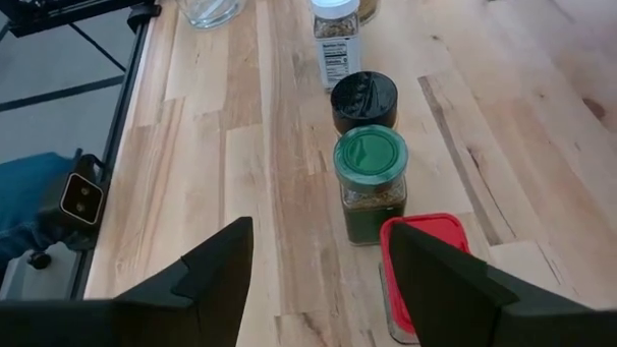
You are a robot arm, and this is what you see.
**Question:** remaining fingertip advance to the green-lidded jar @ (371, 180)?
**Answer:** 8.4 cm.

**Question:** How much do the fingers need to go left or right to get in line with the green-lidded jar @ (371, 180)?
**Answer:** Right by 3.5 cm.

